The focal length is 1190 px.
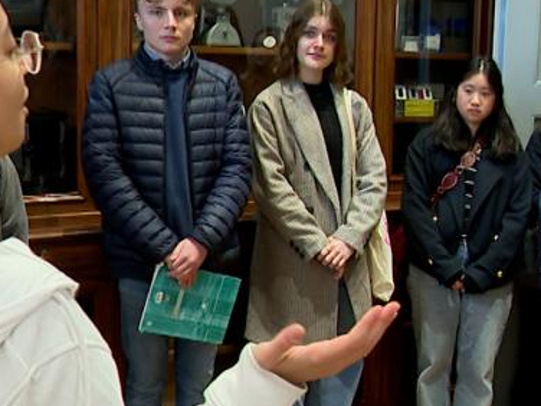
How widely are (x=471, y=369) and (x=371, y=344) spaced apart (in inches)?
112

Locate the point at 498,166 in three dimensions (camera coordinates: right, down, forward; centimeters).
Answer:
(75, -12, 390)

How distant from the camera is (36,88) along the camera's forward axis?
3760mm

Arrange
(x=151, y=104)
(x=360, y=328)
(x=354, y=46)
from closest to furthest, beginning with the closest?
(x=360, y=328) < (x=151, y=104) < (x=354, y=46)

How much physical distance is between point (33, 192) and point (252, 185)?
0.67m

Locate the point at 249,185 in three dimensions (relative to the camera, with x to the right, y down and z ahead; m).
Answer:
(-0.06, -0.05, 3.54)

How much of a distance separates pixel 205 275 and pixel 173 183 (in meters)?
0.28

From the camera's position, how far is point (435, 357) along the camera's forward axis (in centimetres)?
394

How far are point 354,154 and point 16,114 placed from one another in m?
2.64

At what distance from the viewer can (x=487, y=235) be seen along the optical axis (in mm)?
3869

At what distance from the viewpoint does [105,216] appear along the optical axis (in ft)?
11.2

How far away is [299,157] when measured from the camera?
12.0ft

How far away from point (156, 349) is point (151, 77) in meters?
0.77

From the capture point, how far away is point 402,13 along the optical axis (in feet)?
14.4

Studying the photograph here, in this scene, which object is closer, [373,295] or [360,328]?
[360,328]

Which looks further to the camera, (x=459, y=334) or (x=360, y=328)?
(x=459, y=334)

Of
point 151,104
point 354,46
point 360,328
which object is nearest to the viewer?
point 360,328

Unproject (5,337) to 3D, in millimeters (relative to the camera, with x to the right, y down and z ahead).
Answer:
(-227, 116, 1046)

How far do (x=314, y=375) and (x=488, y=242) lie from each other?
281 cm

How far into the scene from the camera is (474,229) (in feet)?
12.7

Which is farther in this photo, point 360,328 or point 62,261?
point 62,261

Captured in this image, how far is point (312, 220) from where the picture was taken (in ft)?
11.9

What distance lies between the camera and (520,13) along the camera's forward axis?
4.16 metres
